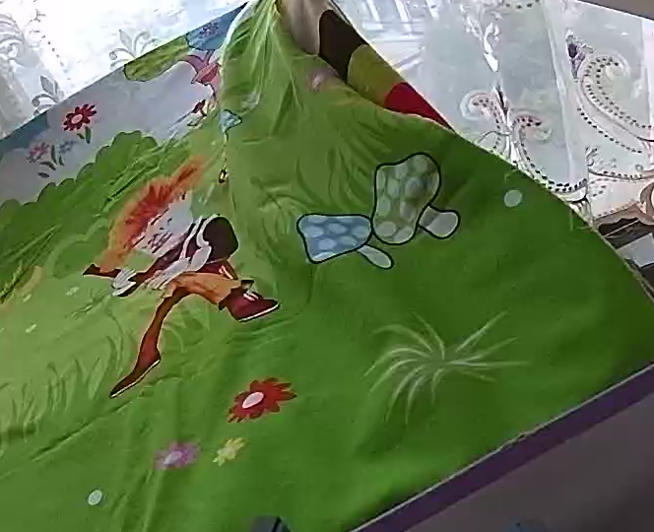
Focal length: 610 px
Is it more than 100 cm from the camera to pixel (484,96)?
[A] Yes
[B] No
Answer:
B
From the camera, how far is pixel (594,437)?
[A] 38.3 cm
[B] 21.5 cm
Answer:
B
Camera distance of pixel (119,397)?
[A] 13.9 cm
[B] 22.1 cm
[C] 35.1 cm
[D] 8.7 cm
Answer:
C
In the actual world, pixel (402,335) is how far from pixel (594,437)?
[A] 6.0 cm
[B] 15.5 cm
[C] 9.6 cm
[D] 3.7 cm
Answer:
C
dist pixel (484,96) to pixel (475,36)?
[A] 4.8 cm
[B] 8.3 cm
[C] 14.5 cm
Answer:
B
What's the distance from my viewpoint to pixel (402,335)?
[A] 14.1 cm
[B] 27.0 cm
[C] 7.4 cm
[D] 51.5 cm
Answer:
B
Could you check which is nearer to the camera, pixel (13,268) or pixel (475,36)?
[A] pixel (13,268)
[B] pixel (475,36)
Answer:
A
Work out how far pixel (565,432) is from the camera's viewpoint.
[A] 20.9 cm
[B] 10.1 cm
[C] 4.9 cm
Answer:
A
